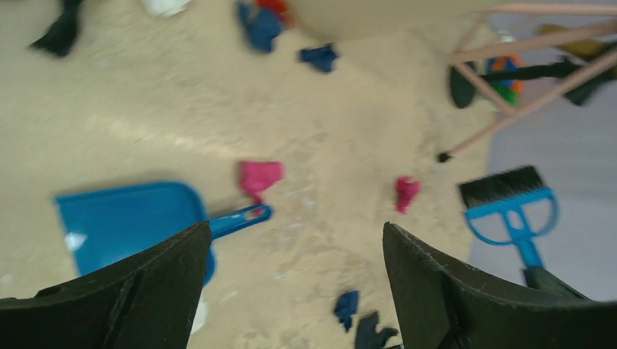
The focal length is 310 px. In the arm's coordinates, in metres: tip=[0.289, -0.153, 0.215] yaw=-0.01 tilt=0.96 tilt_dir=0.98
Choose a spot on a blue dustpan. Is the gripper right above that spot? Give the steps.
Blue dustpan: at (118, 219)
Going straight down, the gripper lands at: (176, 188)
Offset right in the image ≈ -0.048 m
Offset up in the image ≈ -0.026 m
Image right, in the arm's axes = (cos(yaw), sin(yaw)) = (cos(-0.01), sin(-0.01)) = (1.000, -0.010)
Image up, in the arm's axes = (-sin(yaw), cos(yaw)) = (0.010, 1.000)
Move = offset right × image right + offset up × image up = -0.048 × (1.000, -0.010) + (-0.026) × (0.010, 1.000) = (-0.048, -0.026) m
New position = tip + move = (0.289, -0.153) + (-0.048, -0.026) = (0.241, -0.179) m
Length of the move = √((-0.048)² + (-0.026)²) = 0.055 m
Lined up (within 0.02 m)? 0.055 ≥ 0.02, so no
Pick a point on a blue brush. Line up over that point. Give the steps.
Blue brush: at (495, 194)
Going straight down, the gripper lands at: (176, 188)
Offset right in the image ≈ 0.293 m
Offset up in the image ≈ -0.011 m
Image right, in the arm's axes = (cos(yaw), sin(yaw)) = (cos(-0.01), sin(-0.01)) = (1.000, -0.010)
Image up, in the arm's axes = (-sin(yaw), cos(yaw)) = (0.010, 1.000)
Move = offset right × image right + offset up × image up = 0.293 × (1.000, -0.010) + (-0.011) × (0.010, 1.000) = (0.293, -0.014) m
New position = tip + move = (0.289, -0.153) + (0.293, -0.014) = (0.582, -0.167) m
Length of the move = √(0.293² + (-0.014)²) = 0.293 m
Lined up to begin with (within 0.02 m)? 0.293 ≥ 0.02, so no
